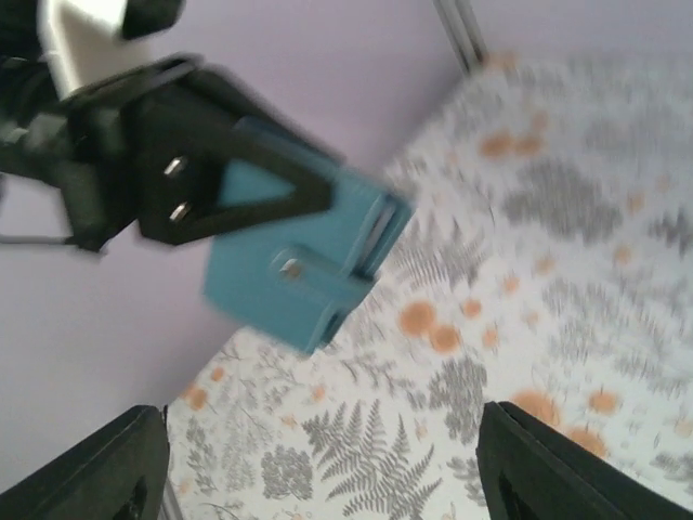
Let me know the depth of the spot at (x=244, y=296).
around 9.0 inches
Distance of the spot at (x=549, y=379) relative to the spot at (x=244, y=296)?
around 11.0 inches
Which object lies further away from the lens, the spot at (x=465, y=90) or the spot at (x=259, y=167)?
the spot at (x=465, y=90)
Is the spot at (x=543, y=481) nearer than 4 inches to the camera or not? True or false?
true
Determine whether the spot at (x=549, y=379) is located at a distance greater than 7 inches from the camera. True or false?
true
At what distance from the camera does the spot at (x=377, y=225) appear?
around 7.8 inches
